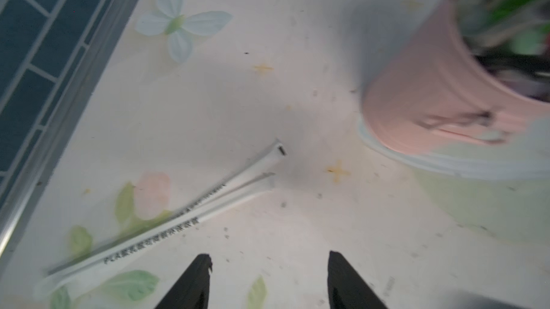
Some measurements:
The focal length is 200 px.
**Question:** the 3d offset from hand to the wall rail at (63, 97) in hand frame
**Answer:** Left: 24.8 cm / up: 2.1 cm / forward: 18.0 cm.

